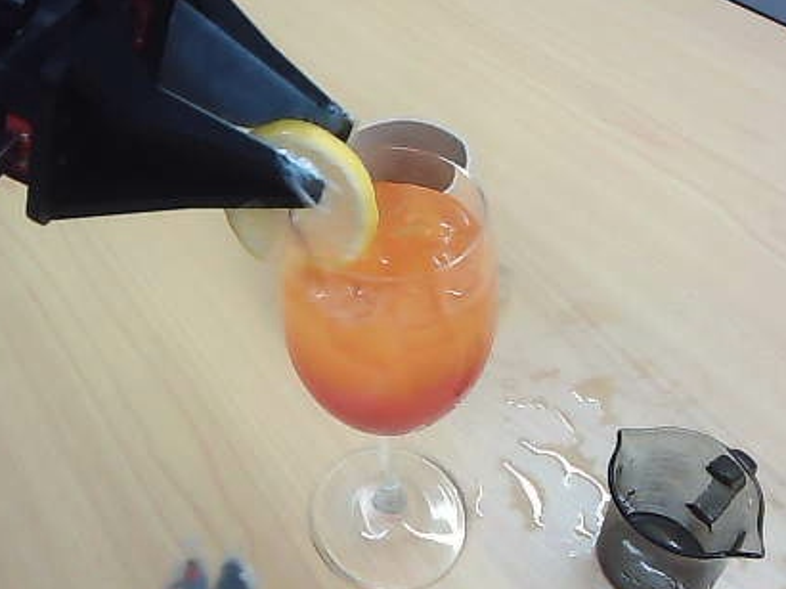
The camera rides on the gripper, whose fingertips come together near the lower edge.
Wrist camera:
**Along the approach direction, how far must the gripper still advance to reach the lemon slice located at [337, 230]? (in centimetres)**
17.4cm

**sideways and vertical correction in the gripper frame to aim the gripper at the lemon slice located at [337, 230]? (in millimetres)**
Right: 18mm, then down: 60mm

